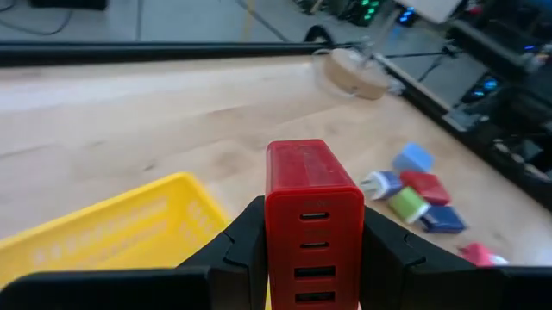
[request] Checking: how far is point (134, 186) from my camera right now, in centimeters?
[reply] 23.9
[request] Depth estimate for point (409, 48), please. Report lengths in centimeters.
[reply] 445.0
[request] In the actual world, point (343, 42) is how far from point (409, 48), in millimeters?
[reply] 4489
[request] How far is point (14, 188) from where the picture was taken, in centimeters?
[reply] 20.2
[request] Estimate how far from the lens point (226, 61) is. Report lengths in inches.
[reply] 17.7
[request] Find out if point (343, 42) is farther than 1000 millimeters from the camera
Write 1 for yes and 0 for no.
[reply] 0
